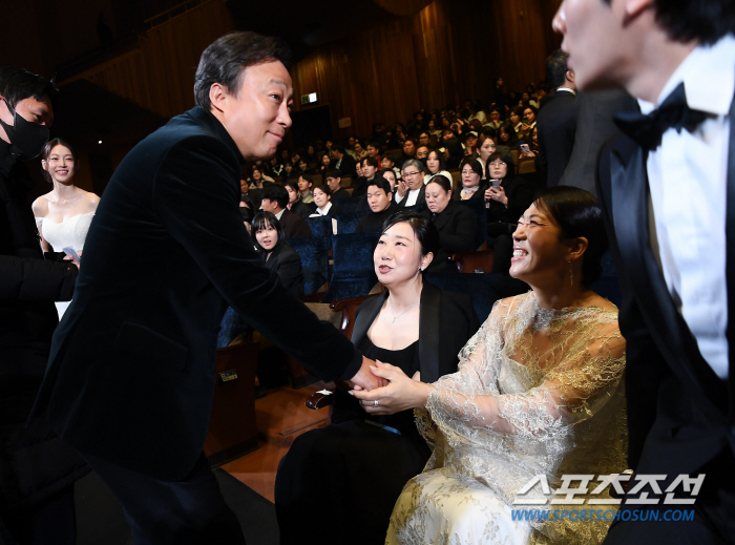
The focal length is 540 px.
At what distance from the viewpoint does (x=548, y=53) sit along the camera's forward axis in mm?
13797

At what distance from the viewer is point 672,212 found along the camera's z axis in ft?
1.98

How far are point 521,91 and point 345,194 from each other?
27.2 ft

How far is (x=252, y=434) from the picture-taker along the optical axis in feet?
9.40

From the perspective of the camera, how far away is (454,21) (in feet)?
46.6

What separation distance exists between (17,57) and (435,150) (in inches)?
341

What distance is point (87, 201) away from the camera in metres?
3.08

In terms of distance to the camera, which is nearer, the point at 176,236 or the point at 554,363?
the point at 176,236

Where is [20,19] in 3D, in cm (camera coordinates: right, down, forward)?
(-662, -482, 1030)

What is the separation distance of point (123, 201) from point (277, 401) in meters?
2.60

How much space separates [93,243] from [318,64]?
15.1m

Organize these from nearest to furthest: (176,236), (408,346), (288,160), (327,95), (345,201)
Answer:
(176,236), (408,346), (345,201), (288,160), (327,95)

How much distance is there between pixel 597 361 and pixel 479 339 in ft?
1.43

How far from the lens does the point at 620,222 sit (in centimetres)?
69

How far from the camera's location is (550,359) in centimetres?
143

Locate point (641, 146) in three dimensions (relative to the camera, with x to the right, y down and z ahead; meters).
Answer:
(0.34, -0.16, 0.67)

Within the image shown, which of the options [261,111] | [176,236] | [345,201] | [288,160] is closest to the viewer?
[176,236]

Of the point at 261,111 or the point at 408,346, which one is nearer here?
the point at 261,111

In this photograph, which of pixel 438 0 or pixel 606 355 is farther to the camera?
pixel 438 0

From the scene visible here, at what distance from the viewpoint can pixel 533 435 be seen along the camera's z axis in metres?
1.31

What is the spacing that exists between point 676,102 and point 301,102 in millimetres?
15887

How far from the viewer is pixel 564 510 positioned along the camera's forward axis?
4.22ft

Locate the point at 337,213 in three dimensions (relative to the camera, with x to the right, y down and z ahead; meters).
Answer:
(-0.34, -0.67, 6.14)
